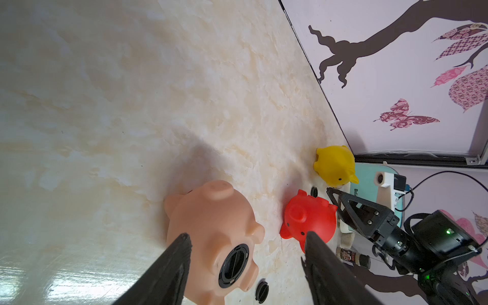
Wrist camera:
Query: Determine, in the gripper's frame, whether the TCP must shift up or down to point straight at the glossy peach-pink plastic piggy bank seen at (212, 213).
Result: Down.
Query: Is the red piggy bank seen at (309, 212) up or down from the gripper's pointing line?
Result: Down.
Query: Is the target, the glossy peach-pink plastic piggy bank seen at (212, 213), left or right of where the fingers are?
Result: left
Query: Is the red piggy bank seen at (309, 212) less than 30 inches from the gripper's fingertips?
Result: Yes.
